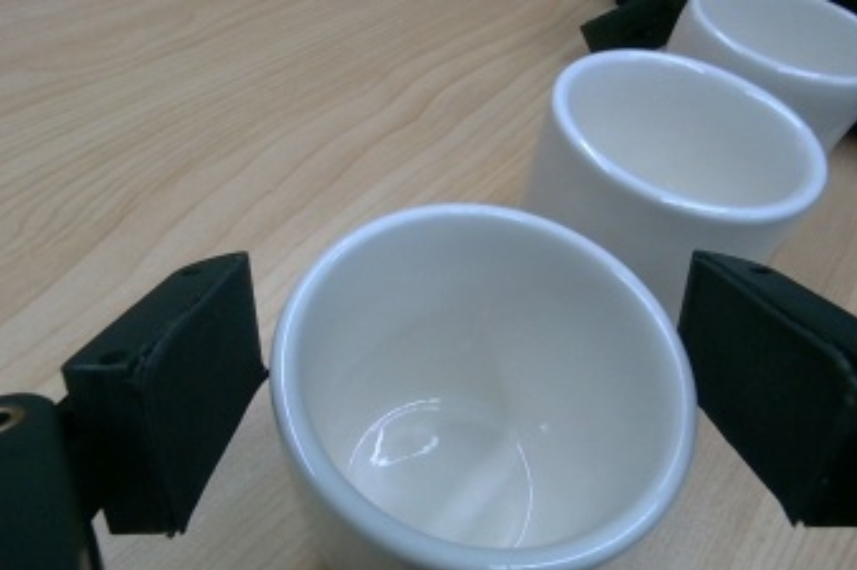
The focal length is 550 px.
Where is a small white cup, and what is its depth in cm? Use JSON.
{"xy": [680, 165], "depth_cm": 15.2}
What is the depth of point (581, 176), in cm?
12.0
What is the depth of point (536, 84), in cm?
26.2
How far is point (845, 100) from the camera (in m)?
0.155
